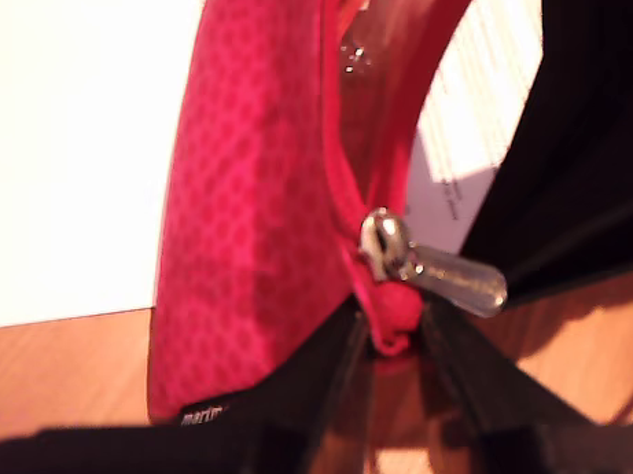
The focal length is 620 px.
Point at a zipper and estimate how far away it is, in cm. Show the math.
Pixel: (398, 250)
Opposite edges: (361, 234), (499, 308)
Apparent size = sqrt((499 - 361)^2 + (308 - 234)^2) = 157 px
Real size: about 3.0 cm
Distance from the camera = focal length * real size / apparent size = 620 * 3.0 / 157 = 11.8 cm
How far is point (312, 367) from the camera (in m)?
0.095
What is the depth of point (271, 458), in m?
0.061
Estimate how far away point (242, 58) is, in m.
0.152
